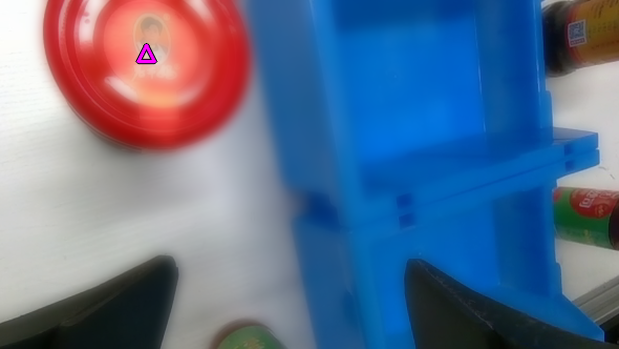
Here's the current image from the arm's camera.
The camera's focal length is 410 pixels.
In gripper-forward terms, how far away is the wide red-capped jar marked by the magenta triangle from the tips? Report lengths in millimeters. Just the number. 45
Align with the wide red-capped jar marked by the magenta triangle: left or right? left
